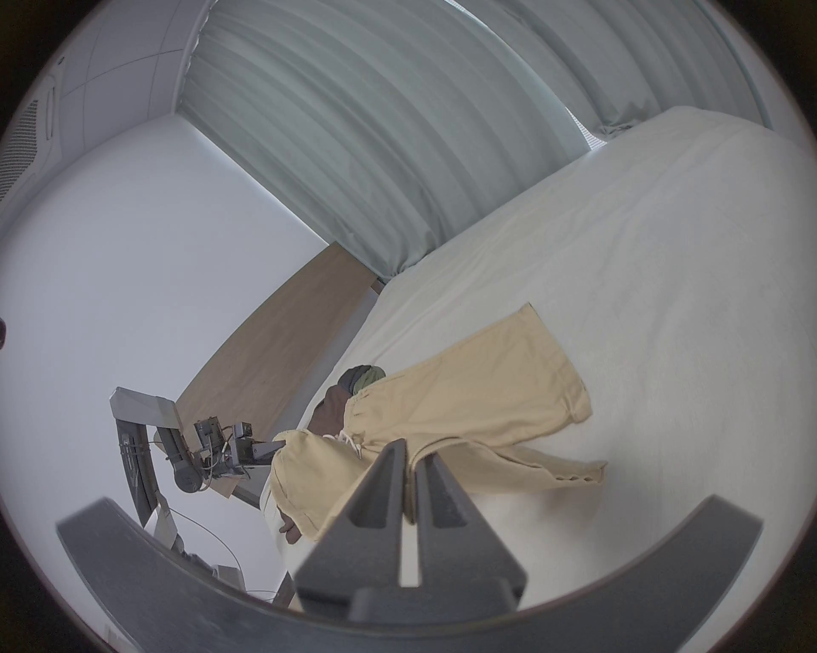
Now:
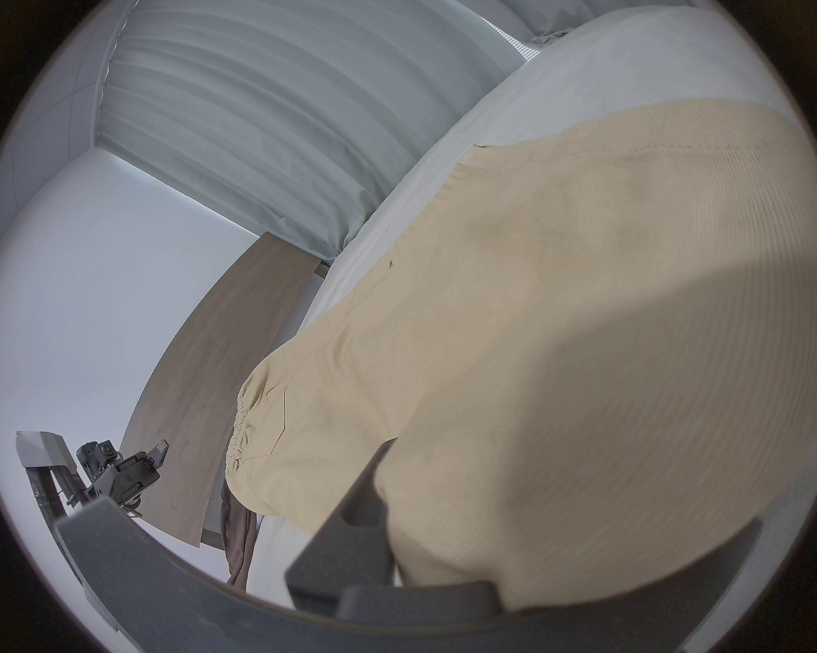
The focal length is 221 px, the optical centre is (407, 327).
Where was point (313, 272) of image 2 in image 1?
[370, 286]
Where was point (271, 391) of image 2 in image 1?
[368, 391]
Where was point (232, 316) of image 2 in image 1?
[299, 312]
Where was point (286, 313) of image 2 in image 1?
[343, 318]
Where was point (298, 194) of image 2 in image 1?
[372, 218]
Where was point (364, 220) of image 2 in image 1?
[424, 254]
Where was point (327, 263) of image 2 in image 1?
[382, 280]
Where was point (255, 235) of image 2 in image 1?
[325, 242]
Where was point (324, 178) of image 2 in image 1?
[398, 212]
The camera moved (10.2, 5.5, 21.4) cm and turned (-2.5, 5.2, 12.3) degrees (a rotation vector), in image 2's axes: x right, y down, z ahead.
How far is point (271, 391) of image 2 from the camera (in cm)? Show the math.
In image 1: (368, 391)
Lens distortion: too large to triangulate
Depth by eye ≈ 30.2 cm
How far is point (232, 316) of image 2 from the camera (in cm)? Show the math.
In image 1: (299, 312)
Lens distortion: too large to triangulate
Depth by eye ≈ 82.3 cm
